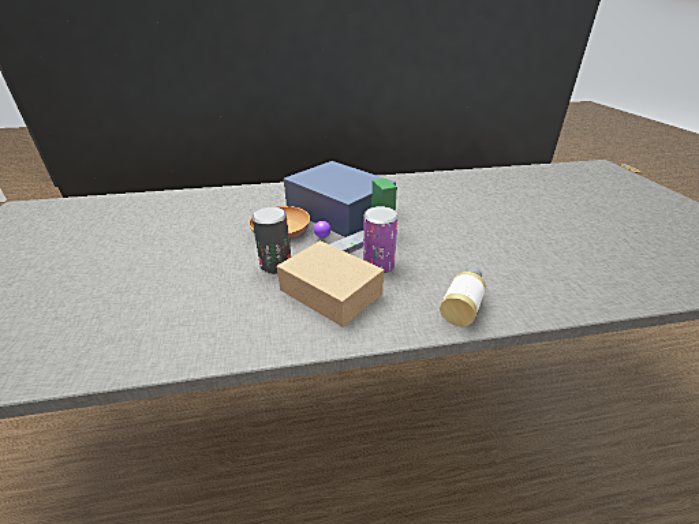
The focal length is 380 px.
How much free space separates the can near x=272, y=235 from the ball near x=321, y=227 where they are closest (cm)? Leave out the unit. 9.7
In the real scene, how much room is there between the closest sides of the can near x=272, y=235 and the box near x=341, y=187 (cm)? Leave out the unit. 14.9
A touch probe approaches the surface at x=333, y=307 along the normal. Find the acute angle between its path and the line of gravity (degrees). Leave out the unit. 90
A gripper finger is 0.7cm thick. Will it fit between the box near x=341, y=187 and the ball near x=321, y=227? yes
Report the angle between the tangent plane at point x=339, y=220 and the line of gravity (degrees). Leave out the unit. 0
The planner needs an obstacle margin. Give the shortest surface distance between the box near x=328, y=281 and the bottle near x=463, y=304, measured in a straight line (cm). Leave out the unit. 11.3
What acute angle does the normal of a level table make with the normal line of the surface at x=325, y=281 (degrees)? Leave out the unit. 1
